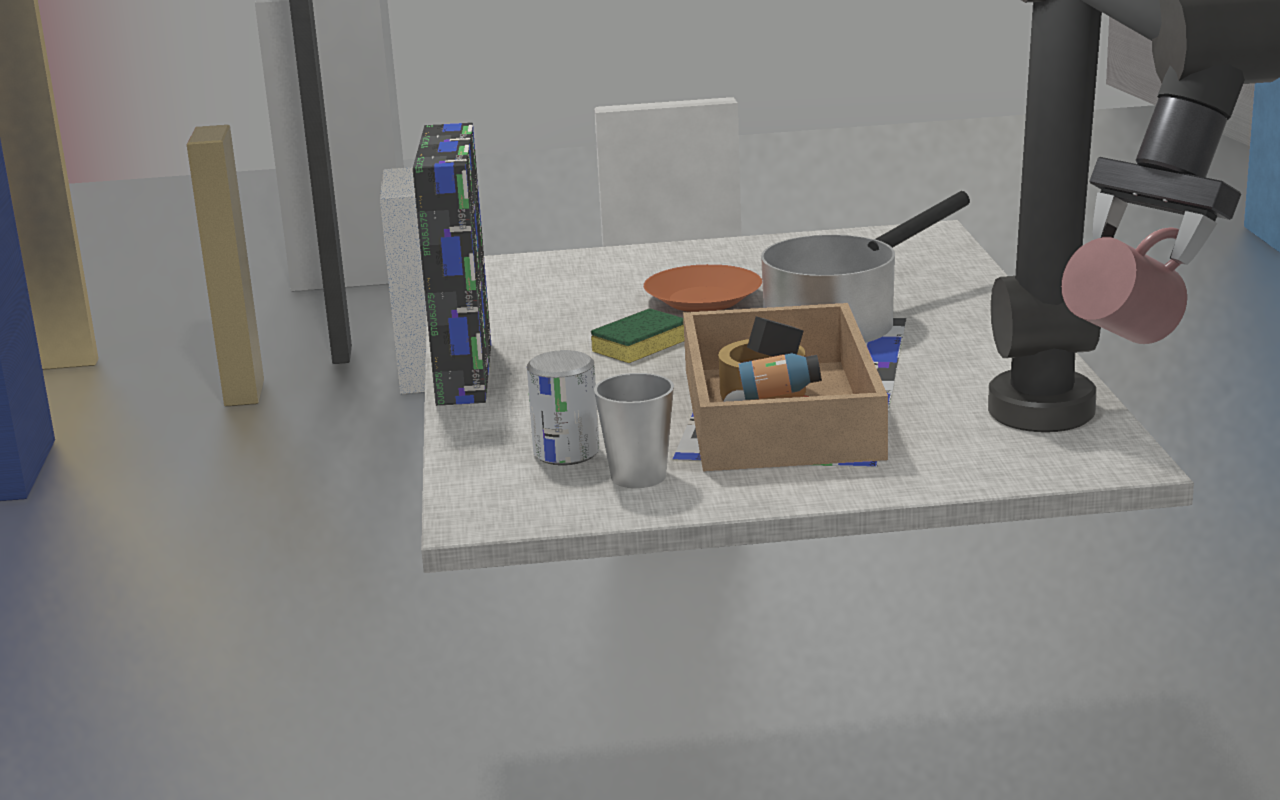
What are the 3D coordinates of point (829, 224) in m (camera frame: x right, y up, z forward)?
(0.570, 0.527, 5.609)

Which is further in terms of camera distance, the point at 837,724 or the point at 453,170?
the point at 837,724

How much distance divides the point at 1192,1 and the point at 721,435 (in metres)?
0.648

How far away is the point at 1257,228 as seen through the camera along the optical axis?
5.290 meters

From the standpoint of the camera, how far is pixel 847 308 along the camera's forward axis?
7.361 feet

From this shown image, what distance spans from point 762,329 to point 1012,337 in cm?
28.2

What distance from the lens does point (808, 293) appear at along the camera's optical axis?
231.3 cm

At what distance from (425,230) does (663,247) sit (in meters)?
0.675

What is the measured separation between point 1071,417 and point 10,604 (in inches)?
90.93

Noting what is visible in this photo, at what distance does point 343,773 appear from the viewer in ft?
9.823

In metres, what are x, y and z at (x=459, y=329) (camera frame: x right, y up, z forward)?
(-0.211, 0.083, 2.187)

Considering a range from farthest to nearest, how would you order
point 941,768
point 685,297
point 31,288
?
point 31,288
point 941,768
point 685,297

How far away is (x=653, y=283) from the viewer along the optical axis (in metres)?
2.542

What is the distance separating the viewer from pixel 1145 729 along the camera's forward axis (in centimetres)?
299.9

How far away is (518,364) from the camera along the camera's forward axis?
91.99 inches

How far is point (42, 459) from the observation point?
13.772ft

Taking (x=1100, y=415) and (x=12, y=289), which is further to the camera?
(x=12, y=289)
